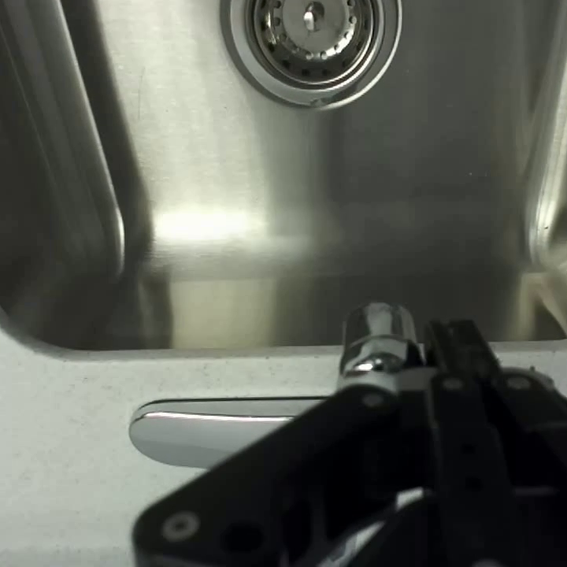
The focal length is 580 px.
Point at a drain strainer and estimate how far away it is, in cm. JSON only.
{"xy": [313, 46], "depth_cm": 42.3}
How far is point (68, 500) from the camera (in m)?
0.440
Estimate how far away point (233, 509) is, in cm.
9.0
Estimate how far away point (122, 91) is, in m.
0.428
